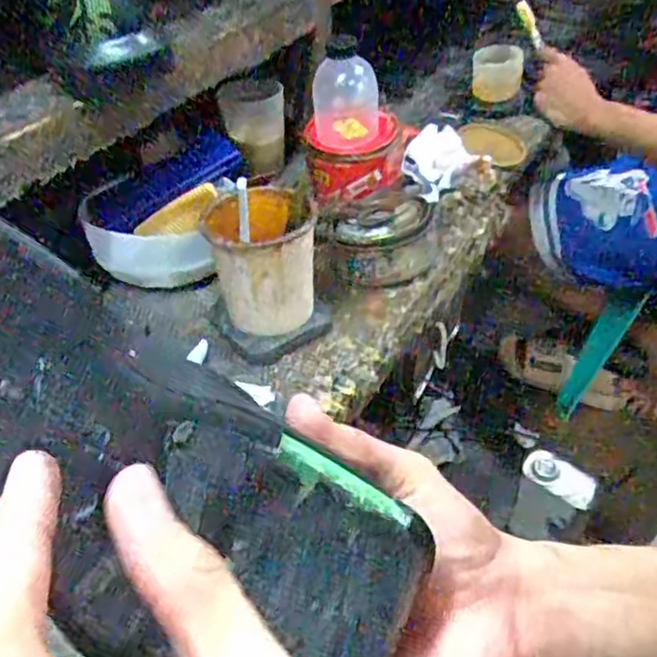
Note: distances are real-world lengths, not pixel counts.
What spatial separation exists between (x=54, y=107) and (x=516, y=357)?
99.5 centimetres

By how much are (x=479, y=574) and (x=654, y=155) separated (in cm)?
87.8

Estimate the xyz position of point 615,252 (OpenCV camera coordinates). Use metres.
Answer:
(0.442, -0.117, 1.012)

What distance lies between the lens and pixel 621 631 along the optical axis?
0.280m

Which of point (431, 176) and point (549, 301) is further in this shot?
point (549, 301)

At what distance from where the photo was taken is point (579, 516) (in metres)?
0.968

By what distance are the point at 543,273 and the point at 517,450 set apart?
35.2 cm

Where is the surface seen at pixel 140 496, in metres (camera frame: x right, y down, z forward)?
(-0.047, 0.042, 0.165)

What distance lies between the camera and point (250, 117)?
28.93 inches

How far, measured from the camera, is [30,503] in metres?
0.148

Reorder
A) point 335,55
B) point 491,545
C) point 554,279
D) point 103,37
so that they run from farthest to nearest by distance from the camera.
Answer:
point 554,279, point 335,55, point 103,37, point 491,545

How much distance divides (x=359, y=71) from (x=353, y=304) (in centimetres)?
22.9

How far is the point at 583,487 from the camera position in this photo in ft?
3.160

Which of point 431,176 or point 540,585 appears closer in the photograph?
point 540,585

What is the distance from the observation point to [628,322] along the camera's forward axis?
1.149 m

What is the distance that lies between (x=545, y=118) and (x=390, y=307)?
0.512 metres

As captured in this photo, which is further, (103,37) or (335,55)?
(335,55)

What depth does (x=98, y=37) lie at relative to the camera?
47.2 cm

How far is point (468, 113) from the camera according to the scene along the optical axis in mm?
972

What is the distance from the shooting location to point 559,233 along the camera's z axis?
41.20 inches

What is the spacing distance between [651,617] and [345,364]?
31.6 centimetres

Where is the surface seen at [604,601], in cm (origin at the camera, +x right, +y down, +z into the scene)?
(11.9, 11.8, 28.3)

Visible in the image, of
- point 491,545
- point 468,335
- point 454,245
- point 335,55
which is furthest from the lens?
point 468,335
